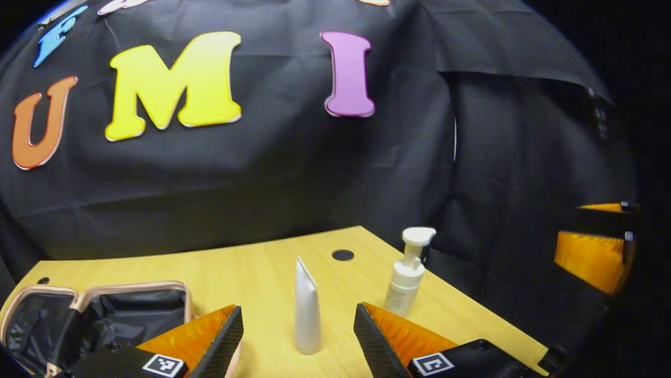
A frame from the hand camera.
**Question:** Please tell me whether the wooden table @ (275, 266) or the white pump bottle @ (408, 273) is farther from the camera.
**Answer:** The wooden table is deeper.

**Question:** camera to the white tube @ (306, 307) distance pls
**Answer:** The depth is 20.8 cm.

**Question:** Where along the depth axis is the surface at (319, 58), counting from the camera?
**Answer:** Somewhere near 52.4 cm.

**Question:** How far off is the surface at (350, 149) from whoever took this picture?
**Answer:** Roughly 62.9 cm.

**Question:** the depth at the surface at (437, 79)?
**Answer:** About 66.2 cm.

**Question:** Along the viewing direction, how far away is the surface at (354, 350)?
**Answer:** It's roughly 24.0 cm from the lens.

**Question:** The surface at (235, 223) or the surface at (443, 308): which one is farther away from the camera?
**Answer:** The surface at (235, 223) is the farther one.

